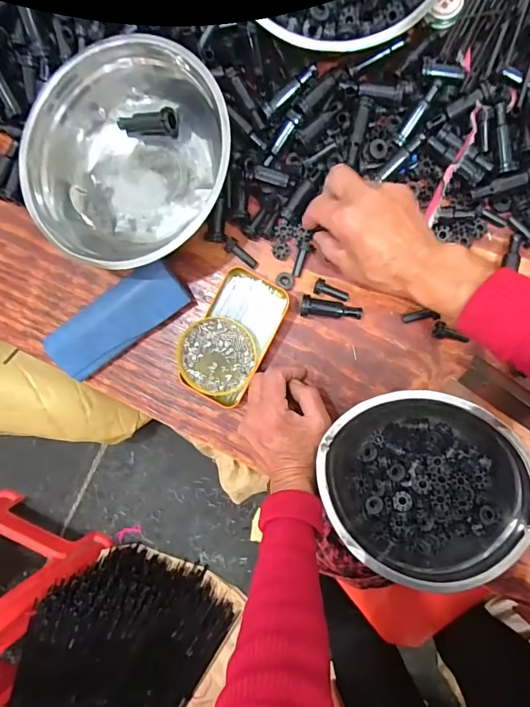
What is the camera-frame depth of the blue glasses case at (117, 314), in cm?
46.5
